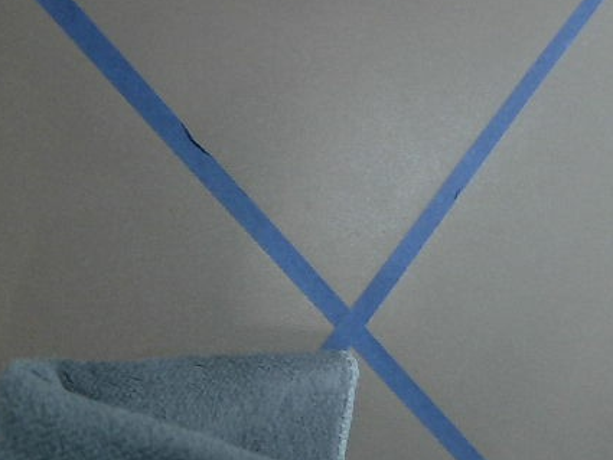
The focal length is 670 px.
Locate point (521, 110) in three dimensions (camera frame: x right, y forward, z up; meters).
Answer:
(0.108, 0.333, 0.060)

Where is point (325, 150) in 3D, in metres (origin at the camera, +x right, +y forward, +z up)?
(0.008, 0.275, 0.033)

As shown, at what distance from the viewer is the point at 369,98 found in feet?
0.95

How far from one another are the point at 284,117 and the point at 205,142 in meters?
0.04

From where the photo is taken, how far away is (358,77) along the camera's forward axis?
287 millimetres

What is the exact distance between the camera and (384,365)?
0.28 meters

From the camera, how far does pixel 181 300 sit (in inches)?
9.43

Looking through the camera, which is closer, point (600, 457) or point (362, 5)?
point (362, 5)

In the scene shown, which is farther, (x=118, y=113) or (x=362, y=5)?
(x=362, y=5)

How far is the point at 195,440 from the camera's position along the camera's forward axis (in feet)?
0.64

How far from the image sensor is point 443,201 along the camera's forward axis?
0.991 ft

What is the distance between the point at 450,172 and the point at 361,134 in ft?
0.17

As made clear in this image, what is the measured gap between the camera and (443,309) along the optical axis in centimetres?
29.5

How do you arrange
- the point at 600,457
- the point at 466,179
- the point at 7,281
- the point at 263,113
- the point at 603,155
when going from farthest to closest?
the point at 603,155 > the point at 600,457 > the point at 466,179 > the point at 263,113 > the point at 7,281

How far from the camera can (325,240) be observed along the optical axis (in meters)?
0.27

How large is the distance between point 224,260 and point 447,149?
0.12 metres

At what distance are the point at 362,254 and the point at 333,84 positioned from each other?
73mm

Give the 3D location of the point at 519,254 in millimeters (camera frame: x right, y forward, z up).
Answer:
(103, 321, -12)

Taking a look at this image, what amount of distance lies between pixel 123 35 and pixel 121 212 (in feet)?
0.21

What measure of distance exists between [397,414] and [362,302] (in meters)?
0.05

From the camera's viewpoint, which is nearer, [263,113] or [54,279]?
[54,279]

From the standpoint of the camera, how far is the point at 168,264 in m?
0.24

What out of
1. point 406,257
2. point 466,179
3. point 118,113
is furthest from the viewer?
point 466,179
